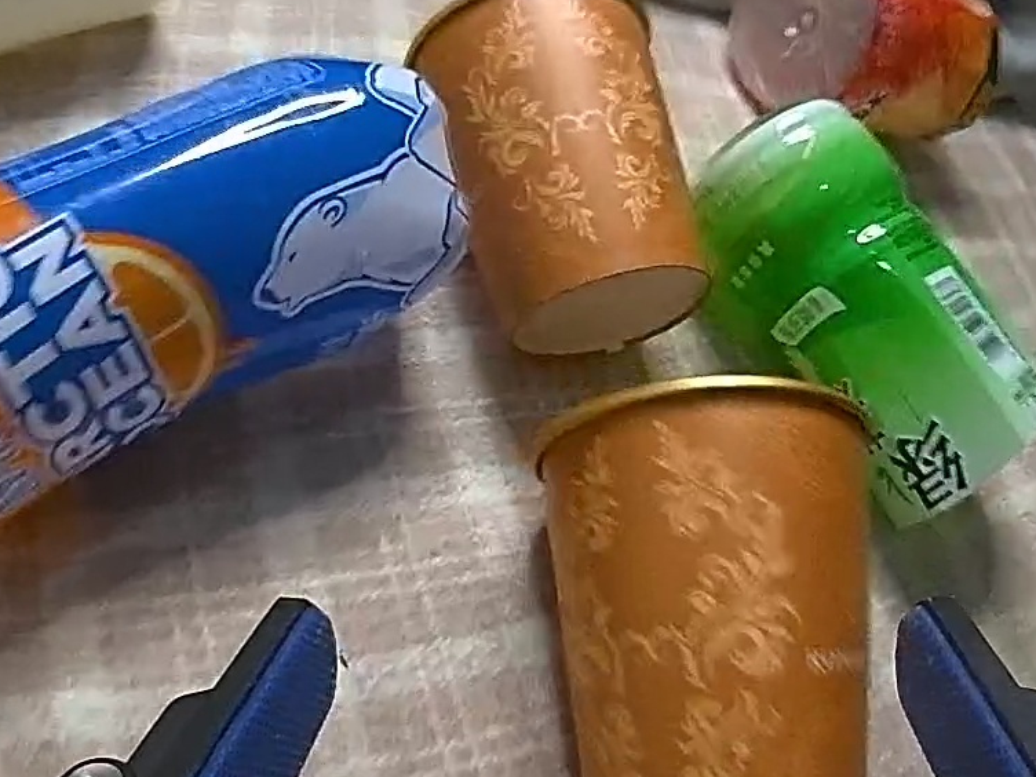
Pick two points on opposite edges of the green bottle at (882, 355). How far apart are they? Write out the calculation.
Real span ≈ 11.5 cm
Edge pixels: (732, 142), (976, 488)
Apparent span = √((976 - 732)² + (488 - 142)²) = 423 px
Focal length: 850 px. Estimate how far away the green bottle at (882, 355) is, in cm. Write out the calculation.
Distance = focal length · real span / apparent span = 850 · 11.5 / 423 = 23.1 cm
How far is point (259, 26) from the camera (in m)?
0.241
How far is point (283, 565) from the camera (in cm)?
16.5
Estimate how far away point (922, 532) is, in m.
0.251
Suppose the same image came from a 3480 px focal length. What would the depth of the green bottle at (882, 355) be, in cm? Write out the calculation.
Distance = focal length · real span / apparent span = 3480 · 11.5 / 423 = 94.6 cm
